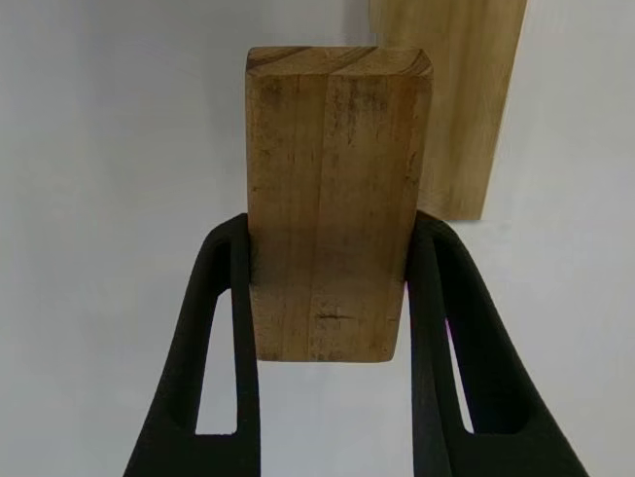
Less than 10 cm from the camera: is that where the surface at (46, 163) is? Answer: no
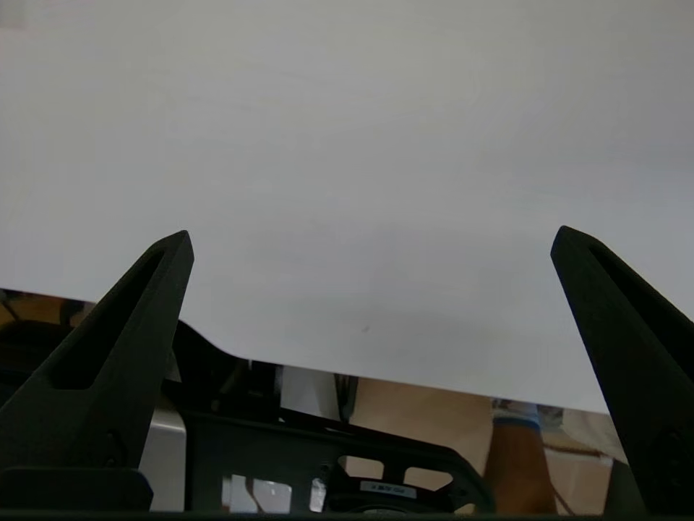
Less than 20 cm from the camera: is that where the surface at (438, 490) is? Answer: no
